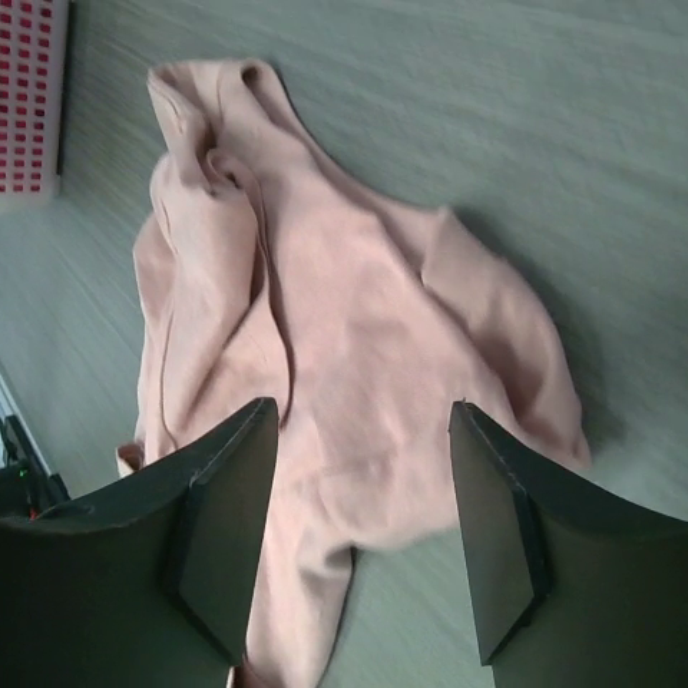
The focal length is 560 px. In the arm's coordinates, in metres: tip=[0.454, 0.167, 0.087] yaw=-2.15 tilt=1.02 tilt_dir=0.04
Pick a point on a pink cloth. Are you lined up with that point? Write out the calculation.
Pink cloth: at (327, 297)
Spot straight below the gripper: (473, 384)
Error right in the picture ≈ -0.081 m
Error up in the picture ≈ 0.027 m
Picture right, in the arm's axes = (cos(yaw), sin(yaw)) = (cos(-2.15), sin(-2.15)) = (-0.547, -0.837)
Picture up, in the arm's axes = (-sin(yaw), cos(yaw)) = (0.837, -0.547)
Move = error right · picture right + error up · picture up = -0.081 · (-0.547, -0.837) + 0.027 · (0.837, -0.547) = (0.067, 0.053) m
Target = tip + move = (0.454, 0.167) + (0.067, 0.053) = (0.521, 0.220) m
Distance to move = √(0.067² + 0.053²) = 0.085 m
Lined up (within 0.02 m)? 0.085 ≥ 0.02, so no
